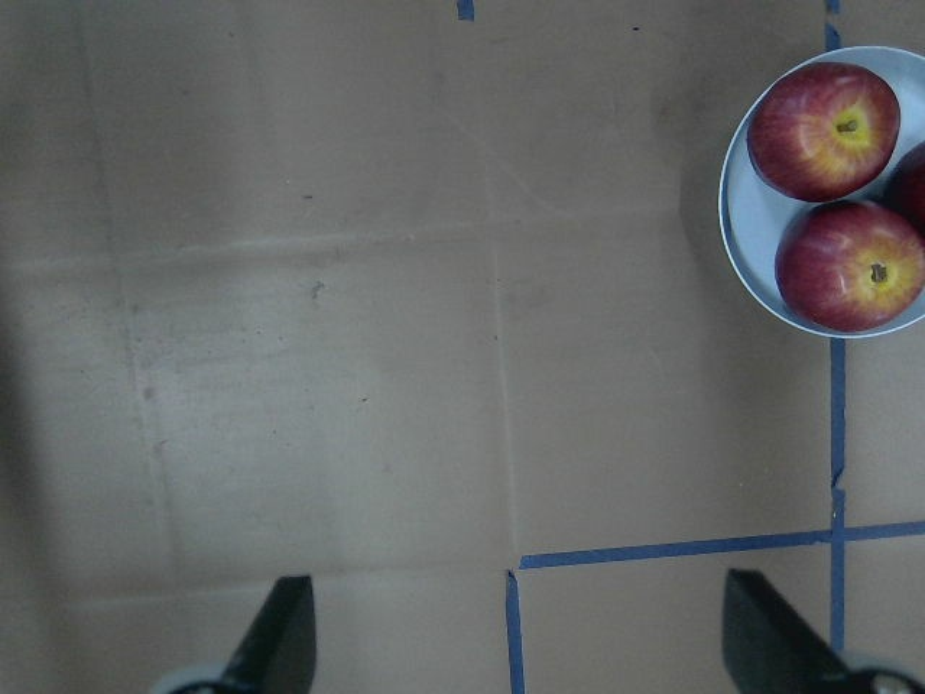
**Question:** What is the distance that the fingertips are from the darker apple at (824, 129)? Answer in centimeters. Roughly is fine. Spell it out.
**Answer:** Thirty-three centimetres

